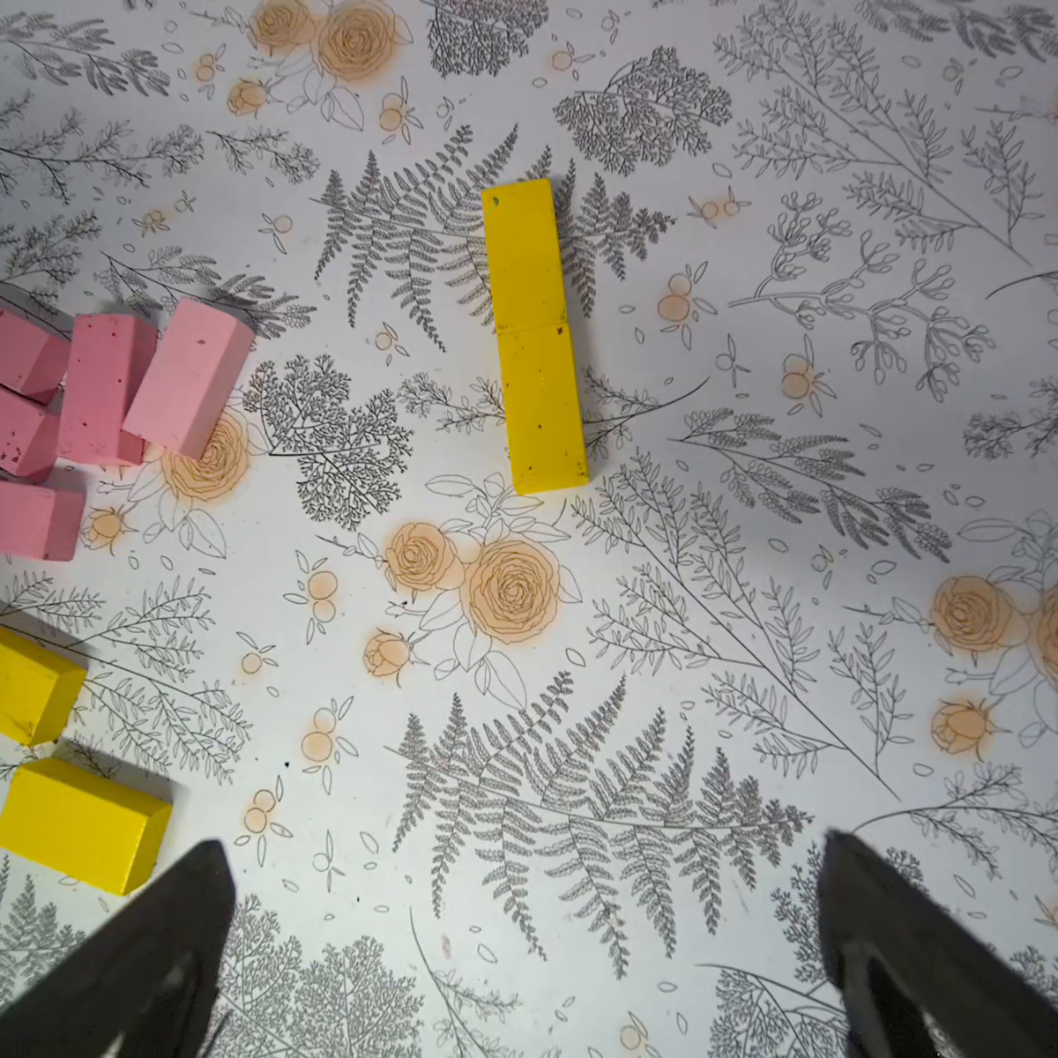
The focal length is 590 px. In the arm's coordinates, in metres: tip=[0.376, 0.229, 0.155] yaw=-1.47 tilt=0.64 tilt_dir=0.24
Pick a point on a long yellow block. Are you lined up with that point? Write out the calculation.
Long yellow block: at (520, 226)
Spot straight below the gripper: (559, 734)
Offset right in the image ≈ -0.016 m
Offset up in the image ≈ 0.194 m
Image right, in the arm's axes = (cos(yaw), sin(yaw)) = (cos(-1.47), sin(-1.47)) = (0.101, -0.995)
Image up, in the arm's axes = (-sin(yaw), cos(yaw)) = (0.995, 0.101)
Move = offset right × image right + offset up × image up = -0.016 × (0.101, -0.995) + 0.194 × (0.995, 0.101) = (0.191, 0.036) m
New position = tip + move = (0.376, 0.229) + (0.191, 0.036) = (0.567, 0.265) m
Length of the move = √(0.191² + 0.036²) = 0.194 m
Lined up (within 0.02 m)? 0.194 ≥ 0.02, so no
